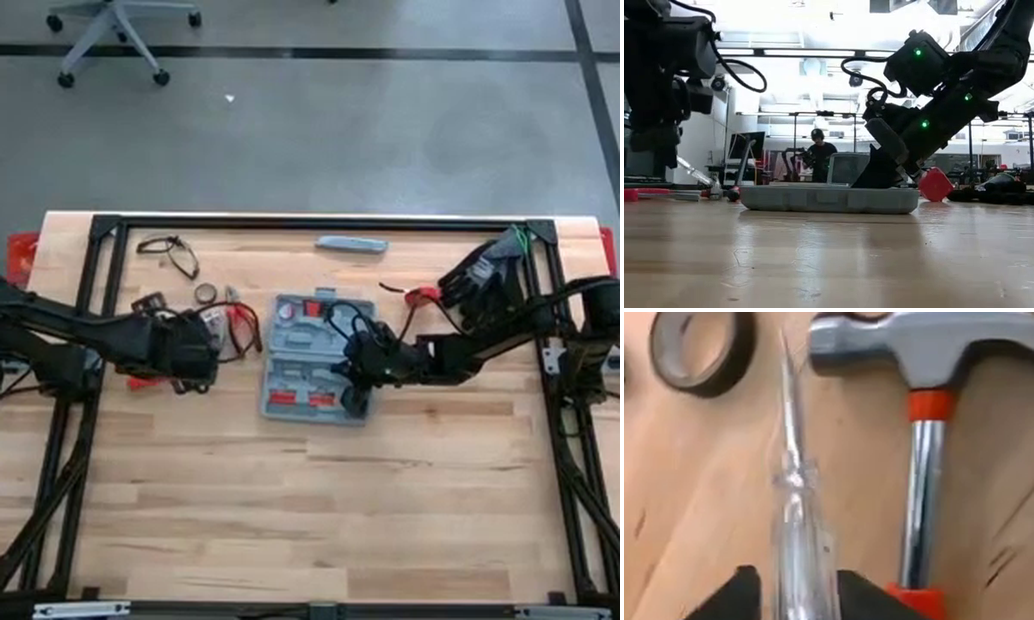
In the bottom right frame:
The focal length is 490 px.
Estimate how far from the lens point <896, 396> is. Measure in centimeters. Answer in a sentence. Its depth is about 16.3cm.
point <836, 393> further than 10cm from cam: Yes
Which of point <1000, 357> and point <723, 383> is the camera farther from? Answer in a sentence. Point <723, 383> is more distant.
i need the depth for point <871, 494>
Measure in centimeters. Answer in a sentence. That's 16.4cm.
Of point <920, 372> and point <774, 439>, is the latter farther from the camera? Yes
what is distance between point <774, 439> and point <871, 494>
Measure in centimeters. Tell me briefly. About 4.2cm.
